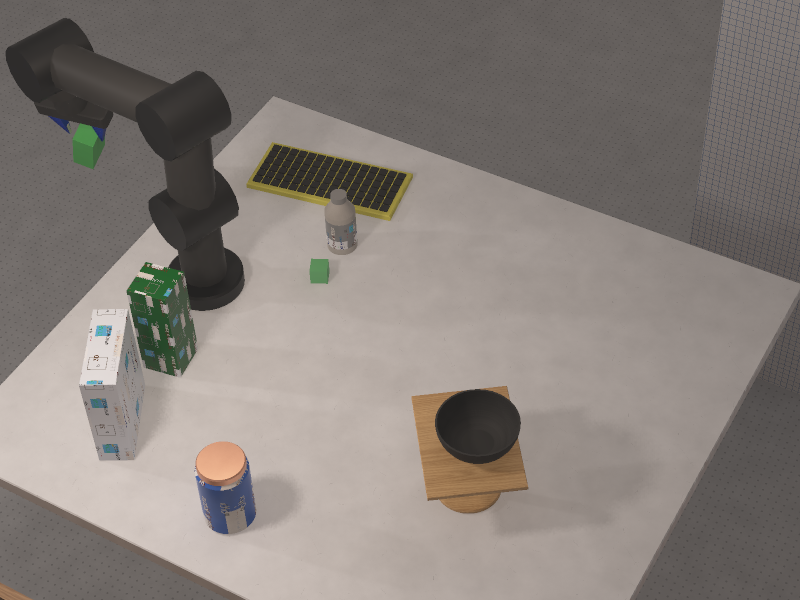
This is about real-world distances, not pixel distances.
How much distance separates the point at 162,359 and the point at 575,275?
773 millimetres

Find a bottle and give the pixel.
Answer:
[340, 224]

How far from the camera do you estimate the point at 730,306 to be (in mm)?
2940

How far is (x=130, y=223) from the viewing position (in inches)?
168.63

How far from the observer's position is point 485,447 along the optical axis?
8.450ft

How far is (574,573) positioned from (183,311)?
2.644 ft

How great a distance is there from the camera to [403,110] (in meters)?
4.562

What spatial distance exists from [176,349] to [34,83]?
1.725 ft

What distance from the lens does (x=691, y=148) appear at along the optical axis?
441.6 centimetres

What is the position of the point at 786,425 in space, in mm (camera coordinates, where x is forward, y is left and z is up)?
(3756, -895, -291)

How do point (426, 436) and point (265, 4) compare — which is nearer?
point (426, 436)

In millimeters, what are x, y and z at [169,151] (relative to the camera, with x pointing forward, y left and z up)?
(2674, 380, 245)

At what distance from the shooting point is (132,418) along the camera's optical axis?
8.963 ft

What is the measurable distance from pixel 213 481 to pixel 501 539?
1.550 ft

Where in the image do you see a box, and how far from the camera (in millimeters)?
[112, 384], 2597 millimeters

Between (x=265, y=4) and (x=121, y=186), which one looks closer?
(x=121, y=186)

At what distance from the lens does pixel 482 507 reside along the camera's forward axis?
264.4 cm

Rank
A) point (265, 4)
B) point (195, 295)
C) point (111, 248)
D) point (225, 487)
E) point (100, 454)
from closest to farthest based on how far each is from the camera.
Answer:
point (225, 487) < point (100, 454) < point (195, 295) < point (111, 248) < point (265, 4)

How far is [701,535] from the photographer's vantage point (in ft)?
11.666
